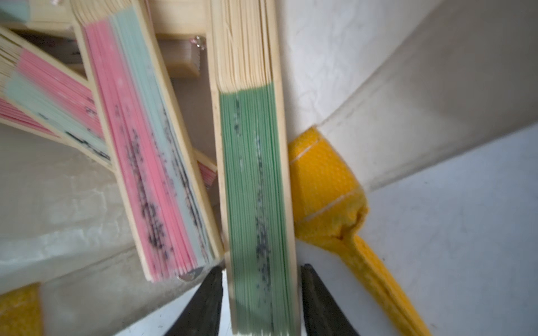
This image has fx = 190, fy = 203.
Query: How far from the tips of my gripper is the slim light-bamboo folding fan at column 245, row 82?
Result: 3.4 inches
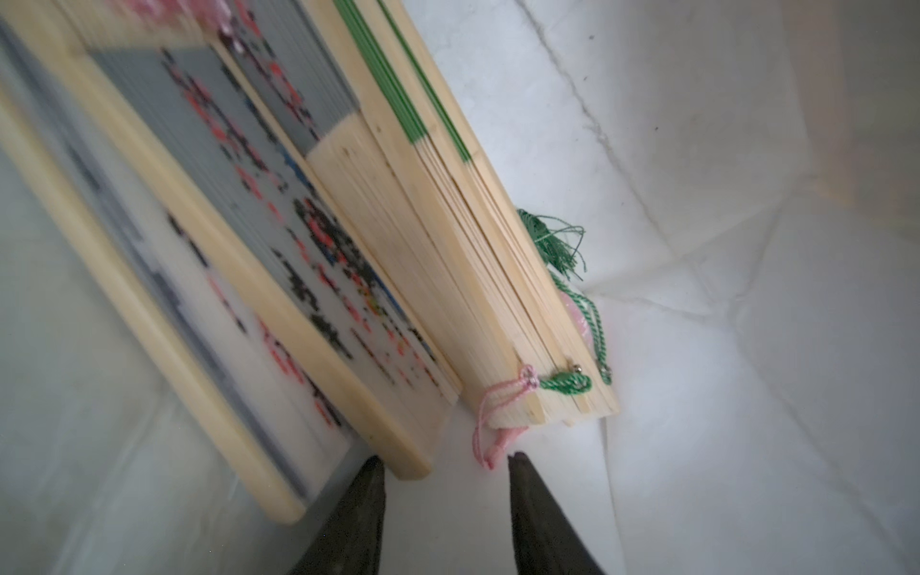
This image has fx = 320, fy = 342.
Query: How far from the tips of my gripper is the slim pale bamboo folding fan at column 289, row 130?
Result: 4.0 inches
